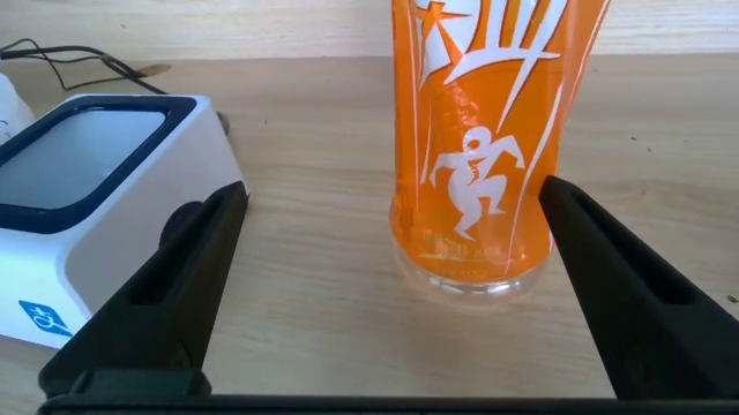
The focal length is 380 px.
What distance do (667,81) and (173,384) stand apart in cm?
41.6

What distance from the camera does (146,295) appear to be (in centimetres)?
7.9

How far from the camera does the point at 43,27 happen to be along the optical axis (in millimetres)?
535

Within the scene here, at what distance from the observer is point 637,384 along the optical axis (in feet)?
0.253

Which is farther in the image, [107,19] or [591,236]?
[107,19]

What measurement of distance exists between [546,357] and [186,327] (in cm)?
13.0

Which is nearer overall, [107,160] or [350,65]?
[107,160]

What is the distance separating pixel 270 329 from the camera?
0.169 metres

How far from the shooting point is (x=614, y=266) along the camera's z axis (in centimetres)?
8.4

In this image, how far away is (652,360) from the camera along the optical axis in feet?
0.239

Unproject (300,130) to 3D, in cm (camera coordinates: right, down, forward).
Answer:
(-5.8, -6.7, 31.7)

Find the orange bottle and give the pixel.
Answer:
[485, 138]

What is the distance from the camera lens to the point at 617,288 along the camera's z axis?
0.084 meters

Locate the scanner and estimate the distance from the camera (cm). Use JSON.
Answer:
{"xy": [81, 231], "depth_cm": 13.4}

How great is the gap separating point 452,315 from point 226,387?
0.319ft

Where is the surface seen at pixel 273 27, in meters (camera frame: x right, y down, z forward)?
(-0.122, -0.229, 0.470)

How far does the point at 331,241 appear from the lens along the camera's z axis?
0.208 metres

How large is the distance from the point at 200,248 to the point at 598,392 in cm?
14.3

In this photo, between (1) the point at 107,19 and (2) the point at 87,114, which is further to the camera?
(1) the point at 107,19
